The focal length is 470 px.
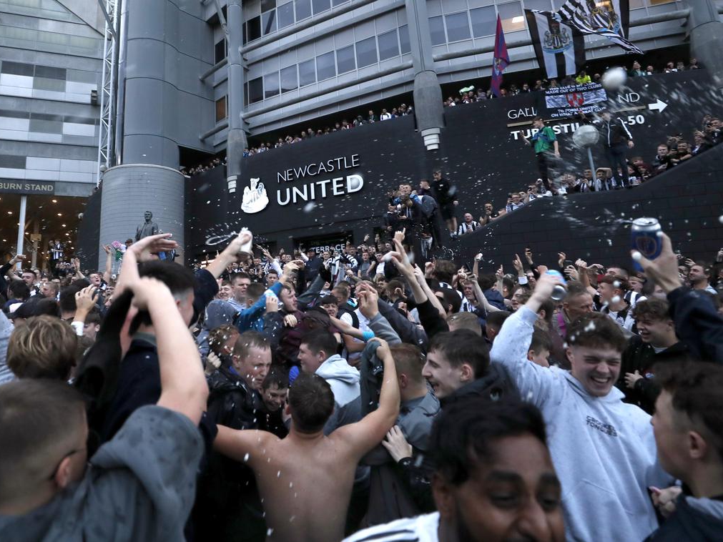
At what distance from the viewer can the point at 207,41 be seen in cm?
3051

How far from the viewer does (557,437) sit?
259cm

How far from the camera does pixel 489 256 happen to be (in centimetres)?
1404

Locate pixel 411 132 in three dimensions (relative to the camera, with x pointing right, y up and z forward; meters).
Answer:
(2.30, 6.40, 21.55)

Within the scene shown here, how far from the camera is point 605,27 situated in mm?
17399

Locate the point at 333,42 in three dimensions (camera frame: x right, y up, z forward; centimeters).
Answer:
(-158, 1282, 2607)

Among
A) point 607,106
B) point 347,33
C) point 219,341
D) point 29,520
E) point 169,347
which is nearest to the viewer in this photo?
point 29,520

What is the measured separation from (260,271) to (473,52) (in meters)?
15.6

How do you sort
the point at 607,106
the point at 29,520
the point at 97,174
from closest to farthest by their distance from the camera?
the point at 29,520 < the point at 607,106 < the point at 97,174

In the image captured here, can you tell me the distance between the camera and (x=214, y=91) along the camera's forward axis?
30.3 meters

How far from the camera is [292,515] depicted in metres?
2.60

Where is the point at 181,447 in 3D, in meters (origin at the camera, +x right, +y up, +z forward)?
(-0.51, -0.50, 1.32)

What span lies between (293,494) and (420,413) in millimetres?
984

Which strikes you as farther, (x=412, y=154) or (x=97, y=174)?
(x=97, y=174)

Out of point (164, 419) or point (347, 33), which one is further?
point (347, 33)

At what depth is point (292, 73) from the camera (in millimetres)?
27107

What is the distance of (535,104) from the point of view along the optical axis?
20.0m

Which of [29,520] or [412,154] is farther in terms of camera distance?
[412,154]

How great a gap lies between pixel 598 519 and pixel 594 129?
19037 mm

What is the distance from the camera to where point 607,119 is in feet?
63.4

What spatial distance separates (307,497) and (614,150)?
14946 mm

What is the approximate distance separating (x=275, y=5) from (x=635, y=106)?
20639 millimetres

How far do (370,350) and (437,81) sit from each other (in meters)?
20.8
